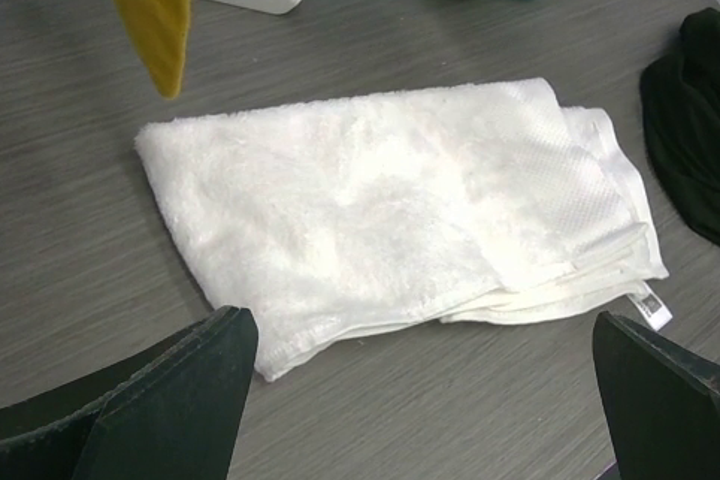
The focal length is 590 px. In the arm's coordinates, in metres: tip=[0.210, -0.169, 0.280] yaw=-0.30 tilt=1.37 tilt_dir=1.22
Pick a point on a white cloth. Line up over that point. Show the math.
White cloth: pixel (351, 217)
Spot straight below the gripper: (324, 464)
Error right in the image ≈ 0.002 m
Error up in the image ≈ 0.163 m
Image right, in the arm's axes = (cos(yaw), sin(yaw)) = (cos(-0.30), sin(-0.30)) = (0.955, -0.296)
Image up, in the arm's axes = (-sin(yaw), cos(yaw)) = (0.296, 0.955)
Move = error right * image right + error up * image up = 0.002 * (0.955, -0.296) + 0.163 * (0.296, 0.955) = (0.050, 0.155) m
Goal = tip + move = (0.210, -0.169) + (0.050, 0.155) = (0.260, -0.014) m
Length of the move = sqrt(0.050^2 + 0.155^2) = 0.163 m
Lined up already (within 0.02 m)? 0.163 >= 0.02, so no
